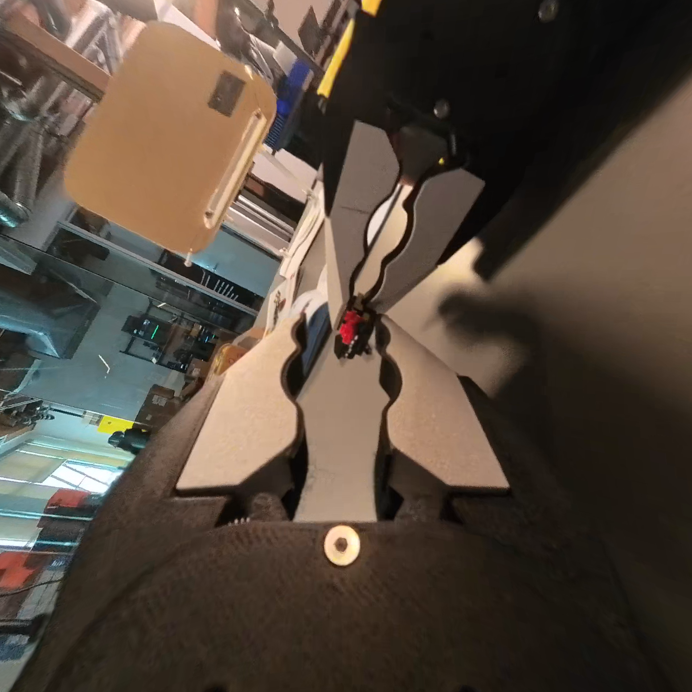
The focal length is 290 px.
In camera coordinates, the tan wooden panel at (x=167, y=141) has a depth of forty-nine centimetres.
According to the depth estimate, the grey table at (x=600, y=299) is eleven centimetres from the camera.
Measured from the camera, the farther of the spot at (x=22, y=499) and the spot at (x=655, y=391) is the spot at (x=22, y=499).
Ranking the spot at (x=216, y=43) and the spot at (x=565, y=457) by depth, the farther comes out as the spot at (x=216, y=43).
